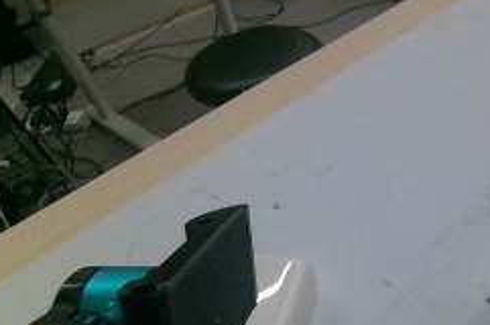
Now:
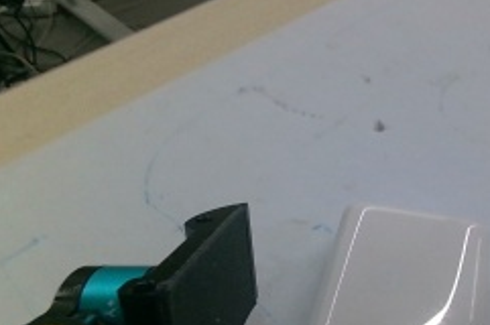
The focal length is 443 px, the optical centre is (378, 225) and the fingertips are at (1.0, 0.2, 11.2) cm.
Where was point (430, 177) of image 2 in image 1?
[301, 235]
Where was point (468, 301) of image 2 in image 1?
[283, 301]
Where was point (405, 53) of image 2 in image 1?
[302, 154]
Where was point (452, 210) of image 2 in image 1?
[309, 254]
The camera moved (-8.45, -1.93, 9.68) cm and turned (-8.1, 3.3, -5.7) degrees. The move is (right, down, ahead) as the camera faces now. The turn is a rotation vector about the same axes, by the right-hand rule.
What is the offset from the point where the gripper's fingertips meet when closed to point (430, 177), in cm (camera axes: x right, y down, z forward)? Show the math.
In image 1: (301, 235)
Lens distortion: small
Without the rotation = (301, 235) rotated by (8.1, -3.3, 5.7) degrees = (276, 163)
Disparity in x = 276 - 430 = -154 px
Pixels from centre = 276 - 378 = -102 px
Depth = (focal length * move right - pixels from centre * move ahead) / disparity = (443 * (-8.45) - (-102) * 9.68) / (-154) = (-3743.35 - (-987.36)) / (-154) = -2755.99 / (-154) = 17.9 cm
Right of the camera = (x - centre x) * depth / focal length = (430 - 378) * 17.9 / 443 = 2.1 cm
Down from the camera = (y - centre y) * depth / focal length = (177 - 225) * 17.9 / 443 = -1.9 cm
From the fingertips = (right, down, depth) - fingertips = (2.1, -1.9, 17.9) - (1.0, 0.2, 11.2) = (1.1, -2.1, 6.7) cm
Would closing now pinch that exact spot? no
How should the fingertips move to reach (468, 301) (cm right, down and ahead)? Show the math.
In image 1: (283, 301)
Lens distortion: small
Without the rotation = (283, 301) rotated by (8.1, -3.3, 5.7) degrees = (253, 227)
Disparity in x = 253 - 468 = -215 px
Pixels from centre = 253 - 378 = -125 px
Depth = (focal length * move right - pixels from centre * move ahead) / disparity = (443 * (-8.45) - (-125) * 9.68) / (-215) = (-3743.35 - (-1210)) / (-215) = -2533.35 / (-215) = 11.8 cm
Right of the camera = (x - centre x) * depth / focal length = (468 - 378) * 11.8 / 443 = 2.4 cm
Down from the camera = (y - centre y) * depth / focal length = (301 - 225) * 11.8 / 443 = 2.0 cm
From the fingertips = (right, down, depth) - fingertips = (2.4, 2.0, 11.8) - (1.0, 0.2, 11.2) = (1.4, 1.8, 0.6) cm
Would closing now pinch that exact spot? no
